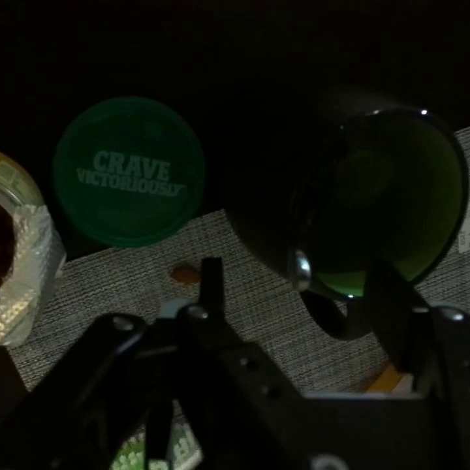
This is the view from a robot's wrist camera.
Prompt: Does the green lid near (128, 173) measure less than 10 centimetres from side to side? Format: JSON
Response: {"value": true}

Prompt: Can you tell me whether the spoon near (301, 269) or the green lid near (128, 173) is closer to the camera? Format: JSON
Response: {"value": "spoon"}

